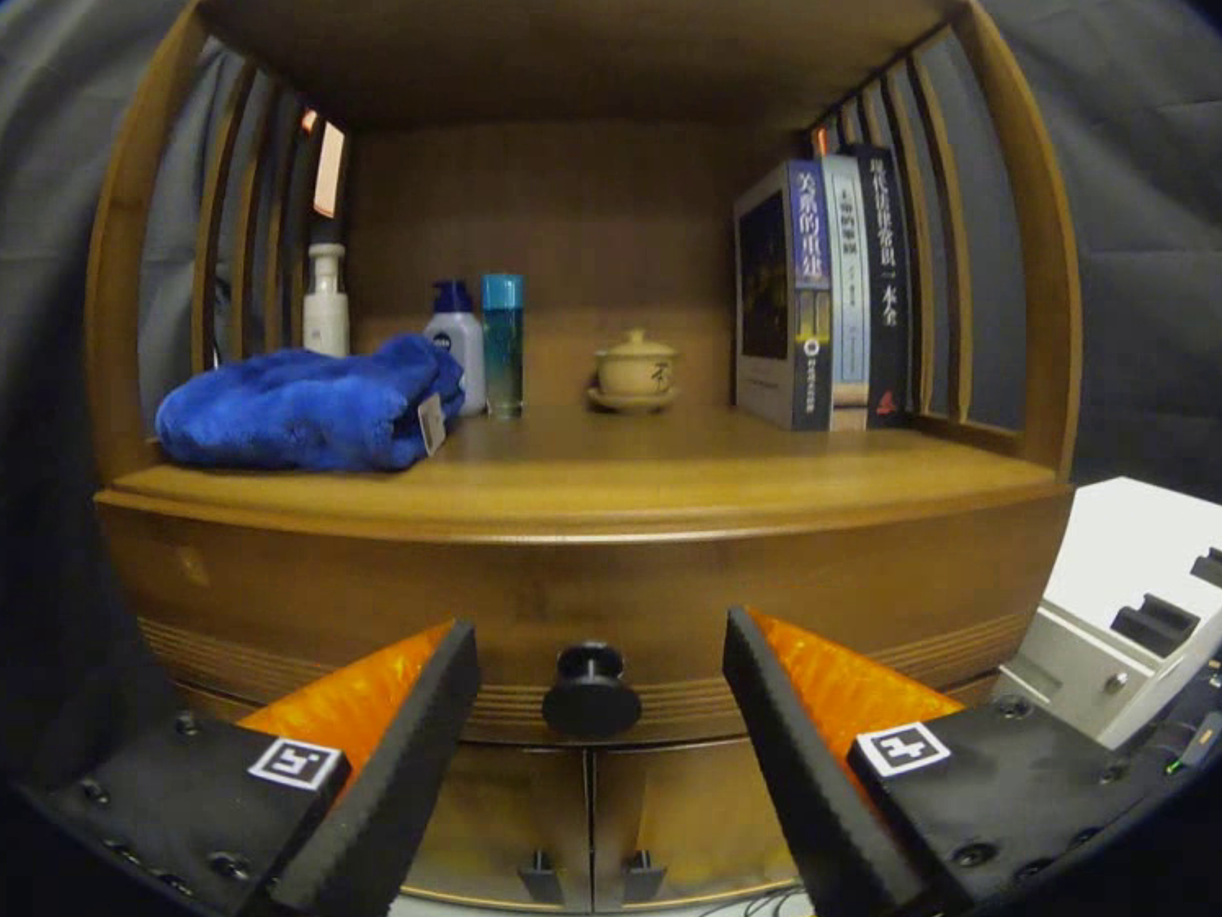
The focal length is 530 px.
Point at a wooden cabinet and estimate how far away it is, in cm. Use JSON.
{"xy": [582, 569], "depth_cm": 21.8}
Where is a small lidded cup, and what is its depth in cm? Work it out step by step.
Pixel: (637, 373)
Edges: (593, 371), (673, 371)
Span in the image = 673 - 593 = 80 px
True span ≈ 7.5 cm
Distance from the camera = focal length · true span / span in the image = 530 · 7.5 / 80 = 49.7 cm
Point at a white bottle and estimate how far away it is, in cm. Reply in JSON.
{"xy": [329, 301], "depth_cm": 45.6}
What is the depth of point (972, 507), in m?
0.223
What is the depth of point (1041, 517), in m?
0.224
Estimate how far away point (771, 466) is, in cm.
29.2
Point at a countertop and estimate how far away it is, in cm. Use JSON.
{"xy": [664, 466], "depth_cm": 30.0}
